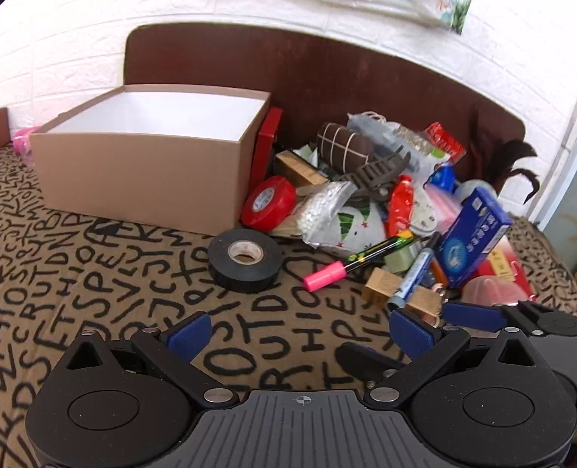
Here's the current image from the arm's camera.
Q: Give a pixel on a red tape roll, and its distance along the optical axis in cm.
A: (269, 203), 32.9cm
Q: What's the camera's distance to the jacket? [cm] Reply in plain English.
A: This photo doesn't show any jacket.
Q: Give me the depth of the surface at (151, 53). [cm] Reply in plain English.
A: 41.4cm from the camera.
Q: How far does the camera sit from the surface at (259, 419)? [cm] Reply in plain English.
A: I'd estimate 4.9cm.
